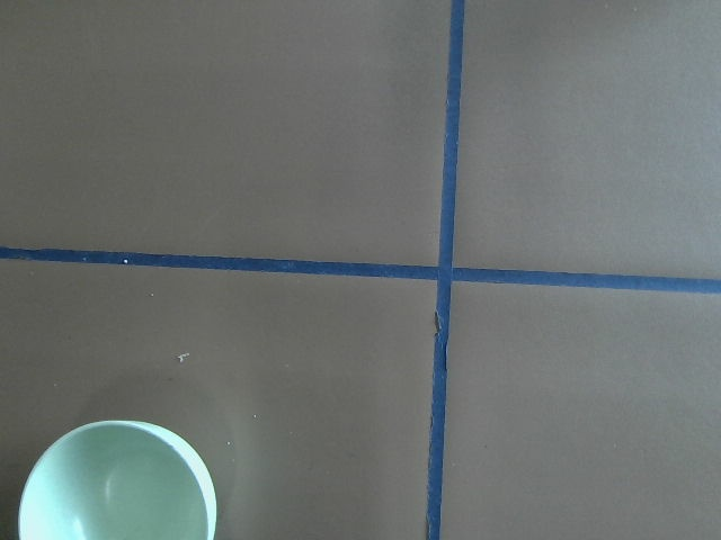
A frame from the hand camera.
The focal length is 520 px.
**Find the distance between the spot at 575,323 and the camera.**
37.9 cm

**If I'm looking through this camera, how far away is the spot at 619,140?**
38.4 cm

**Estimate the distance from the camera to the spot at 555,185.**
38.6 cm

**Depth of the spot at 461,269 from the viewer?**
38.9 cm

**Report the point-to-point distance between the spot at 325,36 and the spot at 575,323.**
29.1 cm

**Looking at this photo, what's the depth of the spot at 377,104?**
40.4 cm

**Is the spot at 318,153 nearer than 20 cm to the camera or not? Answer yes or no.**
no

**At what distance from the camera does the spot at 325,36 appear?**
41.1 cm

